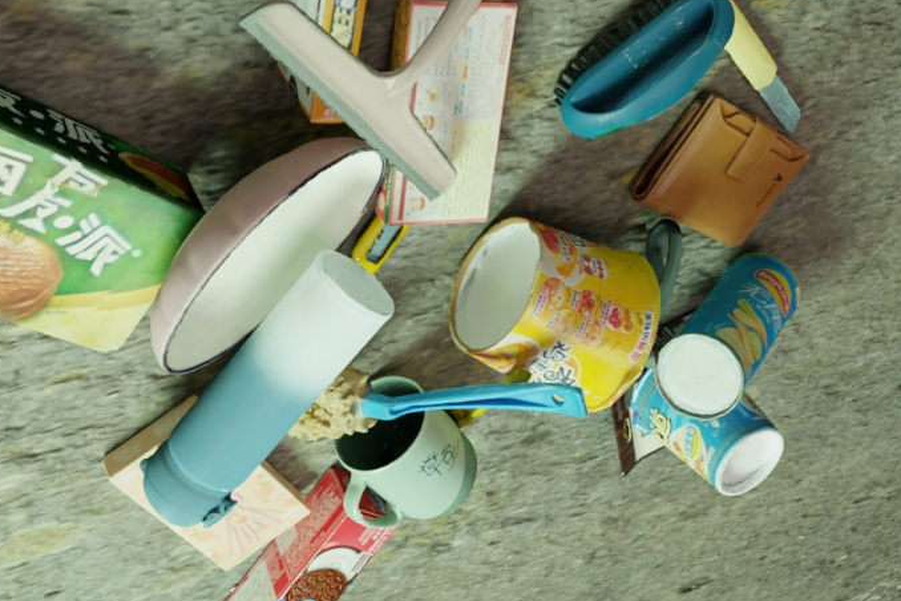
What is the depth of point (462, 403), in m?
0.852
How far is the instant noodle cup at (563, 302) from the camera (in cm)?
92.1
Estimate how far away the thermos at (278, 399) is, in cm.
83.9
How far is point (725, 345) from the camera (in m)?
0.958
